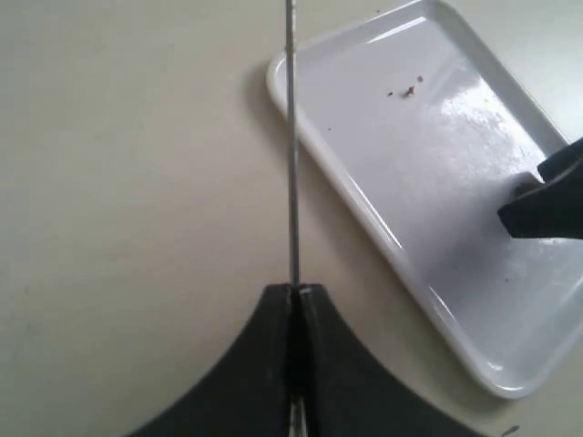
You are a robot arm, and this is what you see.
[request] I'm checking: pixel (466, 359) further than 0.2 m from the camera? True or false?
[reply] true
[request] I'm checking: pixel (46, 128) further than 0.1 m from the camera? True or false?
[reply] true
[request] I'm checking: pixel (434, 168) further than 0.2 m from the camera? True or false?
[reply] true
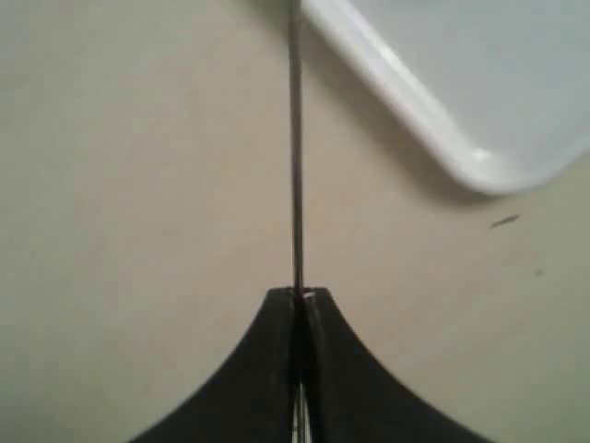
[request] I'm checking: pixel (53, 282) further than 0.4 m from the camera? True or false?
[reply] false
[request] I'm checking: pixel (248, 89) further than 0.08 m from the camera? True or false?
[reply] true
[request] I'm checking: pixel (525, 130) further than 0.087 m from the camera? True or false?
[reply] true
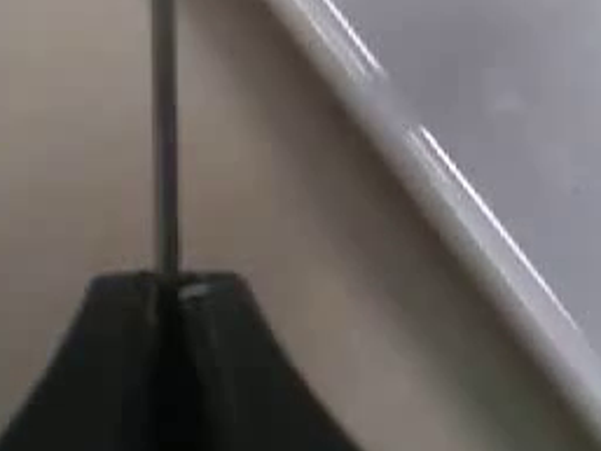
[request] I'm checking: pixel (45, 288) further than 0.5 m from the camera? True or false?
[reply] false
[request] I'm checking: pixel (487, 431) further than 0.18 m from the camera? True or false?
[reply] true
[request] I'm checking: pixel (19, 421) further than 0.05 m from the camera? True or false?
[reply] true
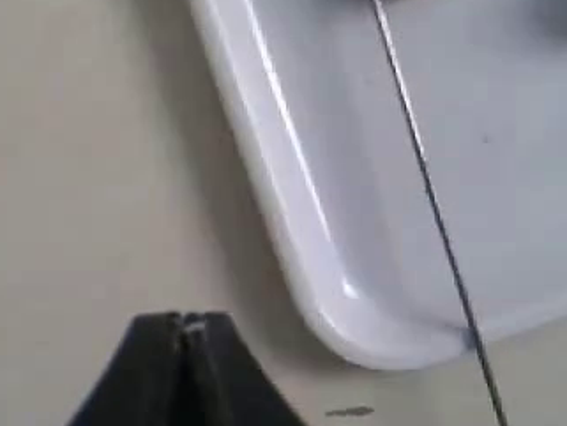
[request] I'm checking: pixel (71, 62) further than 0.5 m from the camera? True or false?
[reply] false
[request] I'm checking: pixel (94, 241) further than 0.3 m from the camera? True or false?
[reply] false
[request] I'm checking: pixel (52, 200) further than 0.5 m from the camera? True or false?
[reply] false
